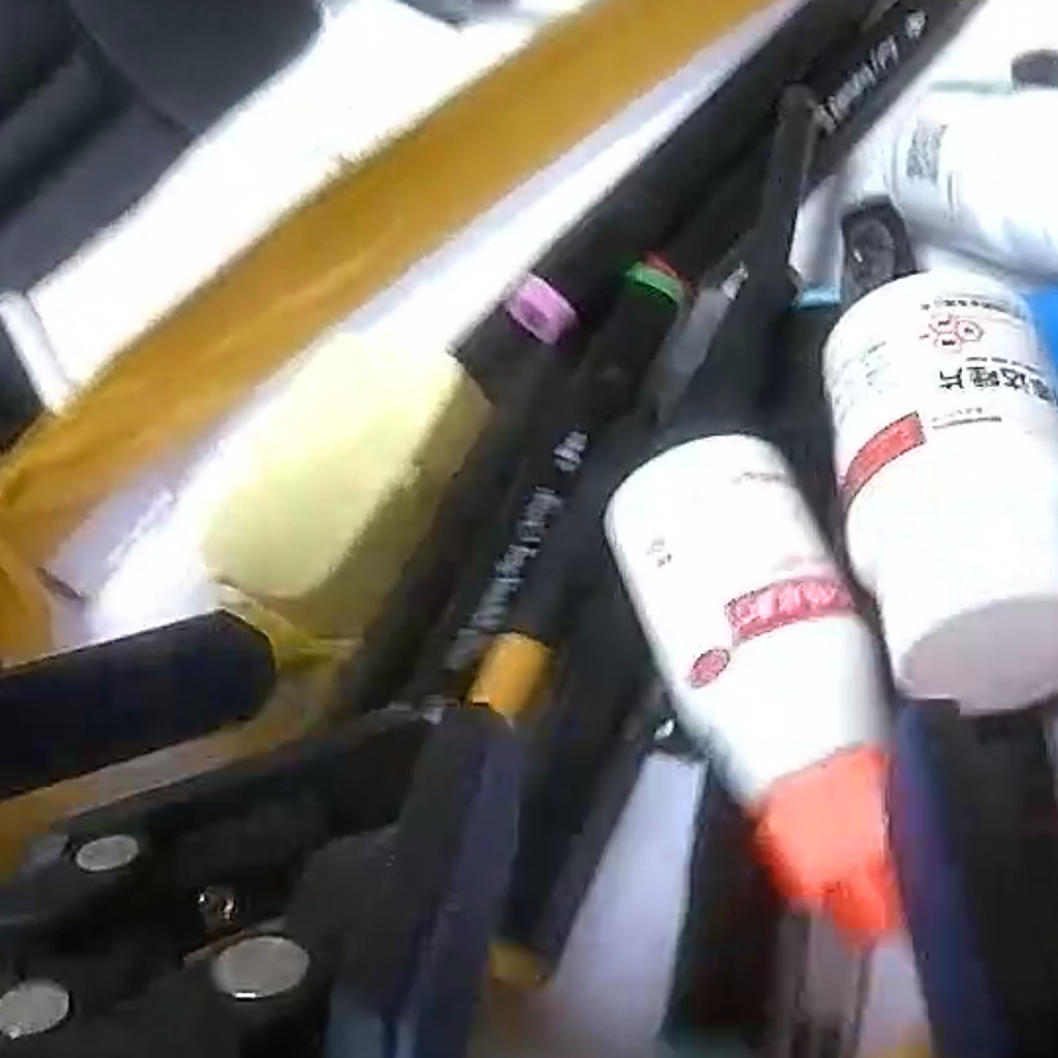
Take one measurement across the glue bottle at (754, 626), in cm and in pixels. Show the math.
Physical size: about 7.2 cm
Opposite edges: (680, 444), (882, 938)
Apparent size = sqrt((882 - 680)^2 + (938 - 444)^2) = 534 px
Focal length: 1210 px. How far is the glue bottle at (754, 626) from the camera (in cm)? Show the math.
Distance from the camera = focal length * physical size / apparent size = 1210 * 7.2 / 534 = 16.3 cm
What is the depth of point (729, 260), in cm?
25.1
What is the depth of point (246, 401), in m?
0.28
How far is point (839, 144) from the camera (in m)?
0.27
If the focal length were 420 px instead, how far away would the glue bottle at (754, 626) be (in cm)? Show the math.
Distance from the camera = focal length * physical size / apparent size = 420 * 7.2 / 534 = 5.7 cm
